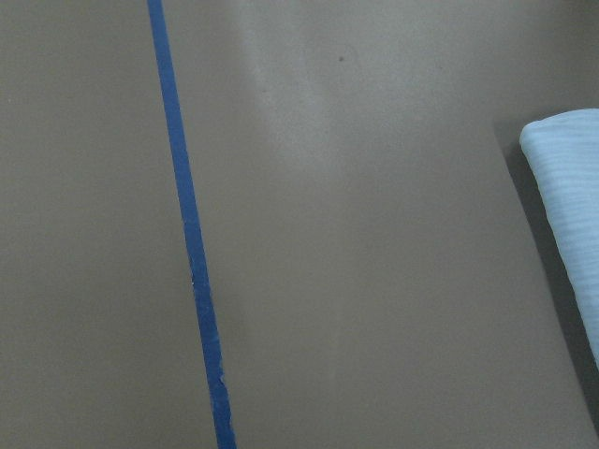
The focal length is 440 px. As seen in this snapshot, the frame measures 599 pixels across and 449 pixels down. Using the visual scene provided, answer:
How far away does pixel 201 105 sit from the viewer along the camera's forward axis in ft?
0.952

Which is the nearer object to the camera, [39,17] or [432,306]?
[432,306]

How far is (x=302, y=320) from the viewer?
0.261 m

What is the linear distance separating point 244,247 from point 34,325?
0.418 ft

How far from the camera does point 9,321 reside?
248 millimetres

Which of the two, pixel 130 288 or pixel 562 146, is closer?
pixel 130 288

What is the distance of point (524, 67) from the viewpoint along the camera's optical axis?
0.319 m

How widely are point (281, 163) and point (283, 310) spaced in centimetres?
9.5

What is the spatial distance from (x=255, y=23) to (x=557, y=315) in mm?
281

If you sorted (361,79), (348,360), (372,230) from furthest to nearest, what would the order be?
(361,79)
(372,230)
(348,360)

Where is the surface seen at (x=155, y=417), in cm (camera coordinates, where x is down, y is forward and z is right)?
(10.6, 24.0, -8.0)

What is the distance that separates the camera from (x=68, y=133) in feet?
0.913

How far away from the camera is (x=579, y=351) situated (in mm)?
269

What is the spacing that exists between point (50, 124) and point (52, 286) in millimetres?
105

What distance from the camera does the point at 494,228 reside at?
28.6 cm

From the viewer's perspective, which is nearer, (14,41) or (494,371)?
(494,371)

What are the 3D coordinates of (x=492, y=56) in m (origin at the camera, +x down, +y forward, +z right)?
(-0.125, 0.319, 0.142)

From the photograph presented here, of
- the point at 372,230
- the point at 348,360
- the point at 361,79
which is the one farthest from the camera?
the point at 361,79

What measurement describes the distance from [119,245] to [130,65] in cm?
12.4

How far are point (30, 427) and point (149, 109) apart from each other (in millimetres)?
198

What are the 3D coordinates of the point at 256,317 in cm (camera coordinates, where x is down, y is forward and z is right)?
(5.4, 25.9, -2.6)

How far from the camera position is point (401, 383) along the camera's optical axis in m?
0.256

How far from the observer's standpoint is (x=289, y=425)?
0.804 feet
